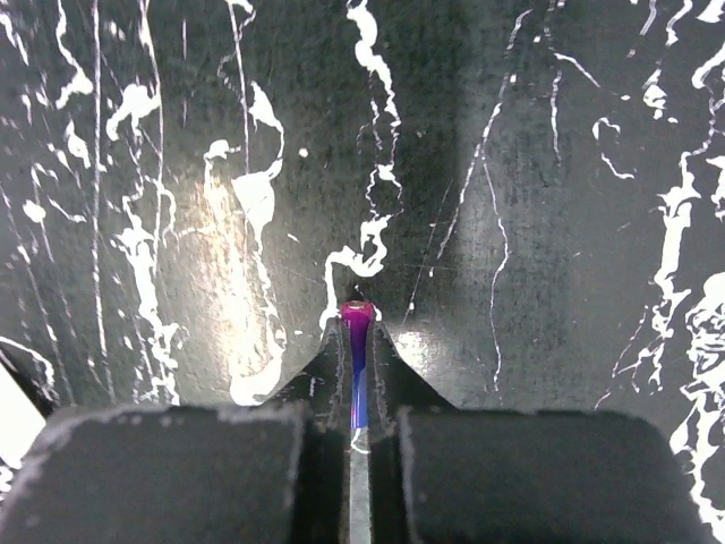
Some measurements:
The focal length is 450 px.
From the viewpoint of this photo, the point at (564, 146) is 5.7 inches away.
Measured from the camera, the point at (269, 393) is 7.0 inches away.
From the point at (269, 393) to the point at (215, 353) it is 1.0 inches.
